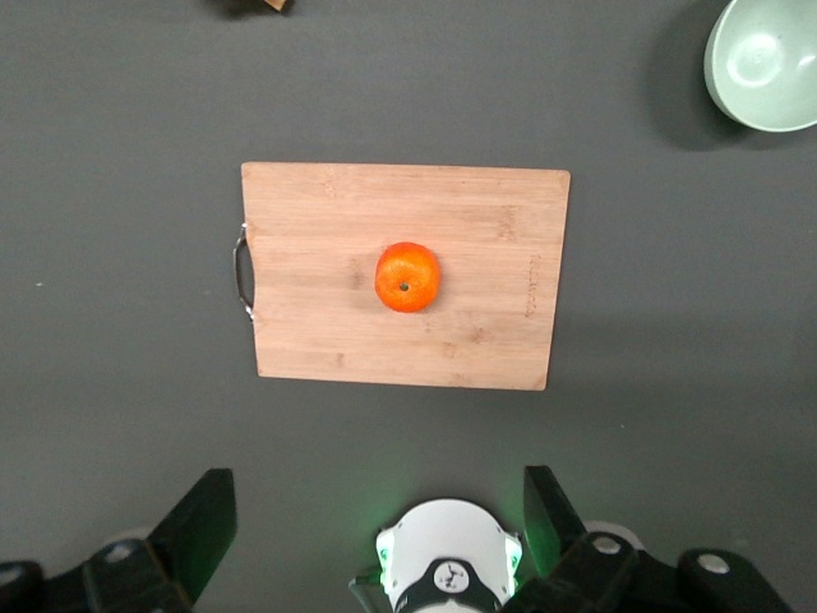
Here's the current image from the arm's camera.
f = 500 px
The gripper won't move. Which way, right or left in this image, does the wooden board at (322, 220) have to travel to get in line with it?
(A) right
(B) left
A
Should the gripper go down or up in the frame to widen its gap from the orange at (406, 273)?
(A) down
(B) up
A
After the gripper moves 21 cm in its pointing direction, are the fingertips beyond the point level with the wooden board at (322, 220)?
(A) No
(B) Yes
A
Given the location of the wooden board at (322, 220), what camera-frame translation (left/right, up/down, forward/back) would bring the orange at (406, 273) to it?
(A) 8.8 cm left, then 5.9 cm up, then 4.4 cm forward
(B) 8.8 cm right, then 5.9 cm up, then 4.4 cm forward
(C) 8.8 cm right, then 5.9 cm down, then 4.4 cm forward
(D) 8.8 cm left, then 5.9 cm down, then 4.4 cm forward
A
